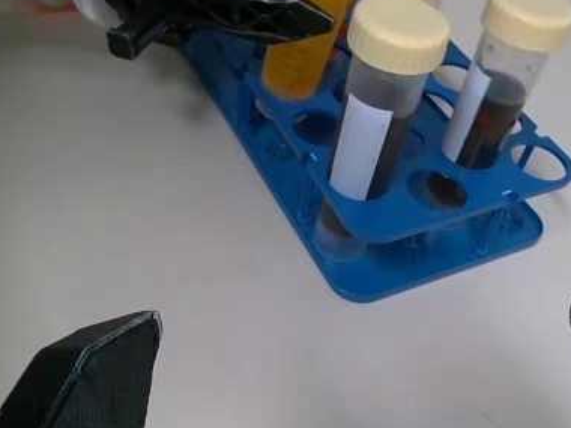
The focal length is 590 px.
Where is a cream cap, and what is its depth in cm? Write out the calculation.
Position in the image: (397, 32)
Endpoints: (350, 22), (446, 46)
Apparent span = √((446 − 350)² + (46 − 22)²) = 99 px
Physical span ≈ 3.4 cm
Depth = focal length × physical span ÷ apparent span = 590 × 3.4 ÷ 99 = 20.3 cm
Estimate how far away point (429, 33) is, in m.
0.20
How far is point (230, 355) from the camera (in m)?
0.25
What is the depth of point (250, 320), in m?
0.26
